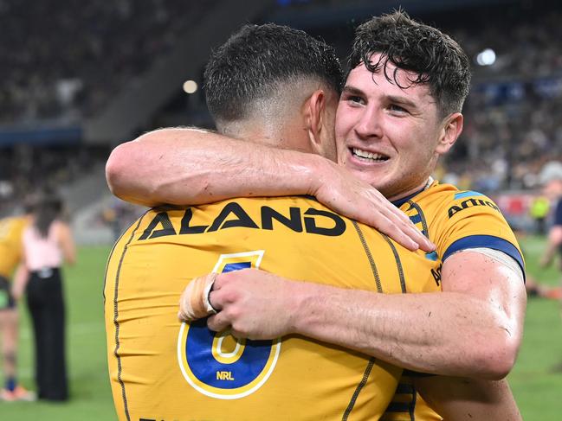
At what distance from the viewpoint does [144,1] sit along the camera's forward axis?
4644cm

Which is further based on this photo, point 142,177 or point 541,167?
point 541,167

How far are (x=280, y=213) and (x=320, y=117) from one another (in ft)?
1.33

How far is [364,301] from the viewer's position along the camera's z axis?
2127 millimetres

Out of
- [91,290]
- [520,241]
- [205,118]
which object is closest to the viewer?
[91,290]

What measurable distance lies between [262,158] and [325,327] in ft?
1.72

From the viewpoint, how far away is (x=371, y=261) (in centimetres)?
217

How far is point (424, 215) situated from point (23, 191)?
4132 cm

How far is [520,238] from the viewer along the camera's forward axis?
24.3 metres

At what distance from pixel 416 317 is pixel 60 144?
45757 mm

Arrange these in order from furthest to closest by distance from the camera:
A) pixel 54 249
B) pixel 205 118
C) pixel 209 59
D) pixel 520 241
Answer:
pixel 205 118 > pixel 520 241 > pixel 54 249 > pixel 209 59

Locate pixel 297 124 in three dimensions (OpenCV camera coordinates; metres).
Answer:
(0.05, -0.25, 2.41)

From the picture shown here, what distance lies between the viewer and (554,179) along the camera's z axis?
11.1 m

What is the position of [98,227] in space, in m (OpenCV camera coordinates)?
(-8.45, 0.80, 37.97)

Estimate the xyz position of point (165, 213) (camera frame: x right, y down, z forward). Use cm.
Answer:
(-33, 1, 238)

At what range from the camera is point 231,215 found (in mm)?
2225

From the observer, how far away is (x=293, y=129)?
2.41 m

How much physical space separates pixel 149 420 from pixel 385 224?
2.72ft

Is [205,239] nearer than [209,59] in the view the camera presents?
Yes

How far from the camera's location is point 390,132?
2781 mm

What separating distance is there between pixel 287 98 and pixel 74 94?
43.0 meters

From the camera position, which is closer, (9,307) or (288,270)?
(288,270)

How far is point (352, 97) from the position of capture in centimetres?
280
